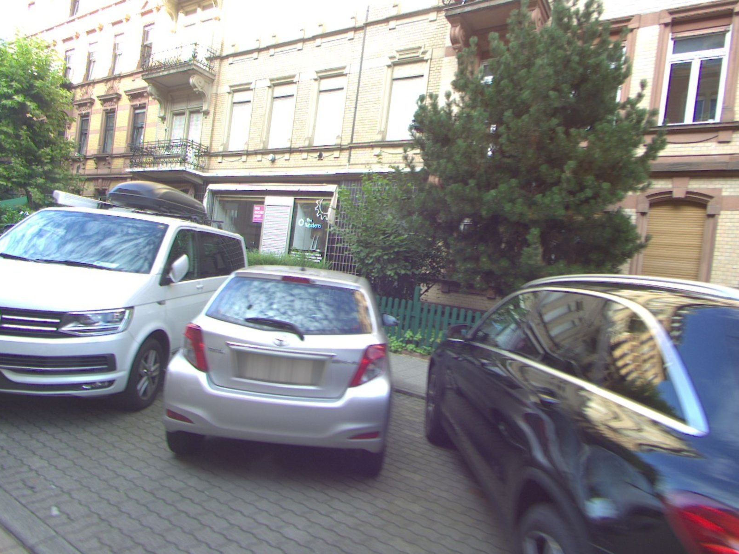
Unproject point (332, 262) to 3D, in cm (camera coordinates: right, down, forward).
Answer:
(-112, -43, 1405)

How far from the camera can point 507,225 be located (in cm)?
746

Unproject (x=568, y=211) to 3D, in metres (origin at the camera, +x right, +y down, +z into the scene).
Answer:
(3.87, -1.23, 8.81)

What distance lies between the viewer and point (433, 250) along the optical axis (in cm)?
1029

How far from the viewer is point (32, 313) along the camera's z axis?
12.4 feet

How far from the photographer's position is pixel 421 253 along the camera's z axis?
9970 mm

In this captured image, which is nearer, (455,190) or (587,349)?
(587,349)

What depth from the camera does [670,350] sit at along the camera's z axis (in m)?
1.48

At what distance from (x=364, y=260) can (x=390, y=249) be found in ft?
2.69

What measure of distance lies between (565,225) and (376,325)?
18.1ft

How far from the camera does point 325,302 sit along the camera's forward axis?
3522mm

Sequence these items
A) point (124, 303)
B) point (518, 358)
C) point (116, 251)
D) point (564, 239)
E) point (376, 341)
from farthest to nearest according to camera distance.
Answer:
point (564, 239)
point (116, 251)
point (124, 303)
point (376, 341)
point (518, 358)

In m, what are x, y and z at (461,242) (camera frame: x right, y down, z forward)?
(1.68, -0.60, 8.24)

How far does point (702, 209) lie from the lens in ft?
31.2

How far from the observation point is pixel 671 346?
147 centimetres

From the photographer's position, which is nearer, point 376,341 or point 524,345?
point 524,345

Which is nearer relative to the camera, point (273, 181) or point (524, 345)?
point (524, 345)

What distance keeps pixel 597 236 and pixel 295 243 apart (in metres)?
10.1

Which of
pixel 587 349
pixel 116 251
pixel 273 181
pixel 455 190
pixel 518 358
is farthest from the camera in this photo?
pixel 273 181

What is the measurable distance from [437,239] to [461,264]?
1121 mm

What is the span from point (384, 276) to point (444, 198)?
226 centimetres

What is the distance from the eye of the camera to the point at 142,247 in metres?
7.39

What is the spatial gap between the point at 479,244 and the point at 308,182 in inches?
324
